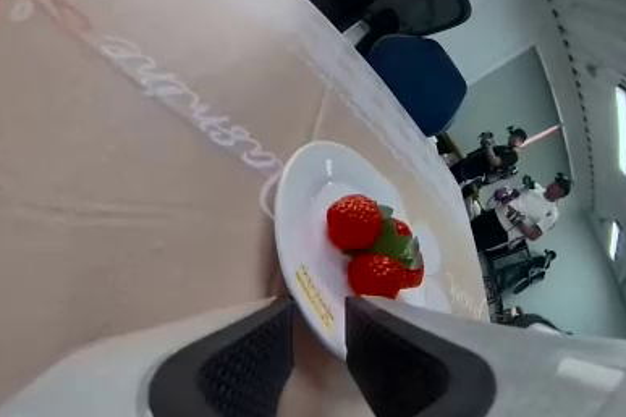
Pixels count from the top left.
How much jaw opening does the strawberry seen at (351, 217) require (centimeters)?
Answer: 2.9
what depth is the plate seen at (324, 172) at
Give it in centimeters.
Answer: 16.7
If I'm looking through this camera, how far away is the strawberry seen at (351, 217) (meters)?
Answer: 0.128
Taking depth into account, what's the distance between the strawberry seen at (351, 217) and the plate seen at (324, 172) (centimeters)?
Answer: 4.8
